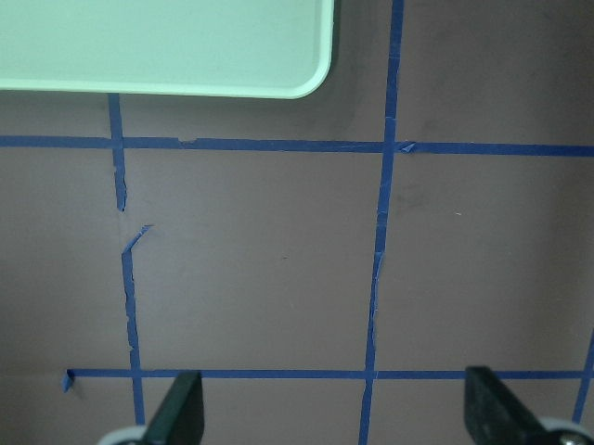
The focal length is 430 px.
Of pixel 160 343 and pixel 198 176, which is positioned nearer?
pixel 198 176

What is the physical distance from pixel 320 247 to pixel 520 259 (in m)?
0.20

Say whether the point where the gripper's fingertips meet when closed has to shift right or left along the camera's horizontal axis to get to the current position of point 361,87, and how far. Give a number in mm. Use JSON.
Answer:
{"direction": "right", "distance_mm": 43}

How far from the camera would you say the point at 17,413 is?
458 millimetres

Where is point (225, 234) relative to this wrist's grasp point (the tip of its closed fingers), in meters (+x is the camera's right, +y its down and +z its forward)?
(-0.082, -0.048, 0.249)

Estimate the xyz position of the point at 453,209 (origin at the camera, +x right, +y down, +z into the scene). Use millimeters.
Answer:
(147, -14, 409)

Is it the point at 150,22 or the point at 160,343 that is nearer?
the point at 150,22

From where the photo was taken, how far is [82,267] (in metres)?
0.41

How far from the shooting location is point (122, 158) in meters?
0.39

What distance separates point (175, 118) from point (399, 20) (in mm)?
209

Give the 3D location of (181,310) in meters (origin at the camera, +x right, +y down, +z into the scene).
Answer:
(-0.117, 0.086, 0.430)

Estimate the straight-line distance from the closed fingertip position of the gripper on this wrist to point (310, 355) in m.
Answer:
0.30

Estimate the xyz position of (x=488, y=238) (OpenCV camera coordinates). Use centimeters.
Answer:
(18.5, 1.4, 41.9)

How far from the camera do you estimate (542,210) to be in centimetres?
41.2

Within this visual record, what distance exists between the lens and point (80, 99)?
37.2 centimetres

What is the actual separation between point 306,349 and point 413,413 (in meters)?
0.14

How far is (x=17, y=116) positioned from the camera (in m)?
0.37

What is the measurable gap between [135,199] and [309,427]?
1.007 feet

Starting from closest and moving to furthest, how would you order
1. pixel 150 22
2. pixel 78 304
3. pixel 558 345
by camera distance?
pixel 150 22 < pixel 78 304 < pixel 558 345

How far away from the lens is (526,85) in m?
0.38

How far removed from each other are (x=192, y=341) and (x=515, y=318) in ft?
1.09

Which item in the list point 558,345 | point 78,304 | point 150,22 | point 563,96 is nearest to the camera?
point 150,22

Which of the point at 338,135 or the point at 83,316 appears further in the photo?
the point at 83,316

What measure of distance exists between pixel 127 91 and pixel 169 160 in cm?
6.7

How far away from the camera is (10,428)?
46.3 cm

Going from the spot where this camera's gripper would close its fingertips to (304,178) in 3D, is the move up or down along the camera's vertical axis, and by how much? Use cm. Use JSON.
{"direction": "up", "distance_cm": 10.0}

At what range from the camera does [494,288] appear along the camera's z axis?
0.43 meters
